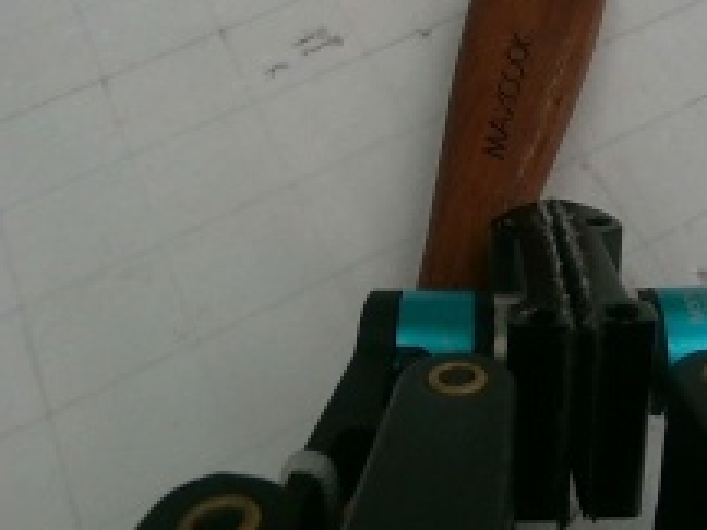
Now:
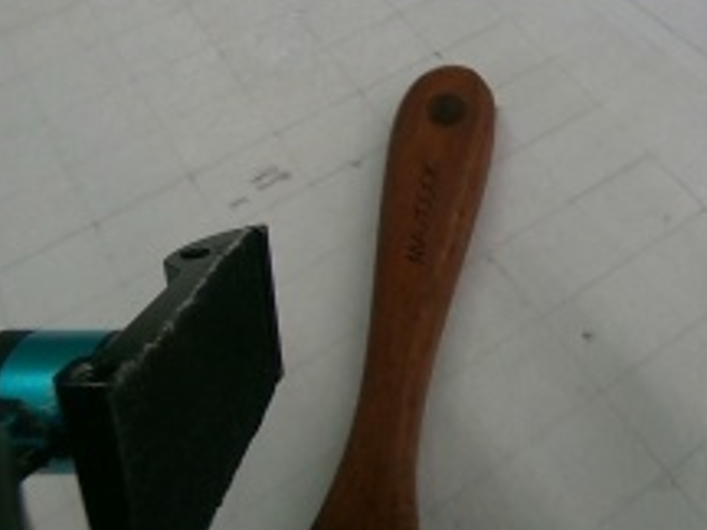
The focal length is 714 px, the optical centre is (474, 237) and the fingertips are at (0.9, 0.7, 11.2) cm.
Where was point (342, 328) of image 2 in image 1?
[392, 234]
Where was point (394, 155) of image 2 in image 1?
[474, 23]
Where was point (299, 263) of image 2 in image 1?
[346, 148]
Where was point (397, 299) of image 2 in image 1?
[467, 202]
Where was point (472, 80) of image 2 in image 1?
out of view
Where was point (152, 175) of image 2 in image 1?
[176, 26]
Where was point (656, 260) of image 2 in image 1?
out of view
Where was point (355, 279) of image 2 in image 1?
[413, 174]
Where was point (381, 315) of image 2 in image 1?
[444, 221]
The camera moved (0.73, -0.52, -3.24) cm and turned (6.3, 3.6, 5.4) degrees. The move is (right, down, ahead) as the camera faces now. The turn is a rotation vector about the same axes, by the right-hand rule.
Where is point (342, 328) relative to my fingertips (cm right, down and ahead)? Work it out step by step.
Same point in image 1: (392, 234)
Lens distortion: small
With the camera's turn undone = (392, 234) rotated by (-6.3, -3.6, -5.4) degrees = (349, 323)
Shift in x = 349 - 342 = 7 px, too small to triangulate
Estimated depth ~ 15.1 cm
Right of the camera = (x - centre x) * depth / focal length = (342 - 474) * 15.1 / 714 = -2.8 cm
Down from the camera = (y - centre y) * depth / focal length = (328 - 237) * 15.1 / 714 = 1.9 cm
Offset = (right, down, depth) - fingertips = (-2.8, 1.9, 15.1) - (0.9, 0.7, 11.2) = (-3.7, 1.2, 3.9) cm
Is that point where the fingertips would close? no
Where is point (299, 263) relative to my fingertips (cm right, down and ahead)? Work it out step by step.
Same point in image 1: (346, 148)
Lens distortion: small
With the camera's turn undone = (346, 148) rotated by (-6.3, -3.6, -5.4) degrees = (296, 241)
Shift in y = 241 - 263 = -22 px
Pixels from centre = 241 - 237 = 4 px
Depth = (focal length * move down - pixels from centre * move ahead) / shift = (714 * (-0.52) - 4 * (-3.24)) / (-22) = (-371.28 - (-12.96)) / (-22) = -358.32 / (-22) = 16.3 cm
Right of the camera = (x - centre x) * depth / focal length = (299 - 474) * 16.3 / 714 = -4.0 cm
Down from the camera = (y - centre y) * depth / focal length = (263 - 237) * 16.3 / 714 = 0.6 cm
Offset = (right, down, depth) - fingertips = (-4.0, 0.6, 16.3) - (0.9, 0.7, 11.2) = (-4.9, -0.1, 5.1) cm
Is that point where the fingertips would close? no
